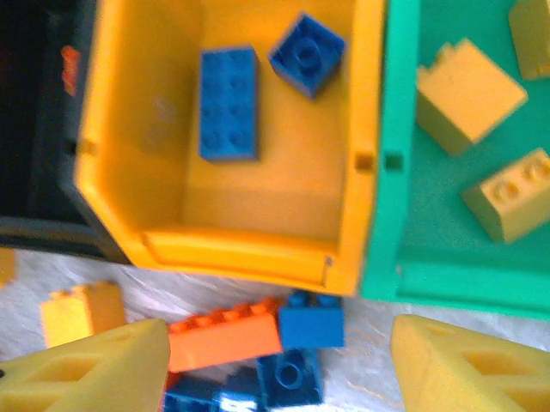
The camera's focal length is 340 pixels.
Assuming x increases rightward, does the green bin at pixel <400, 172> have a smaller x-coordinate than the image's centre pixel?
no
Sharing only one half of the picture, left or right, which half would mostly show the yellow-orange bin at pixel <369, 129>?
right
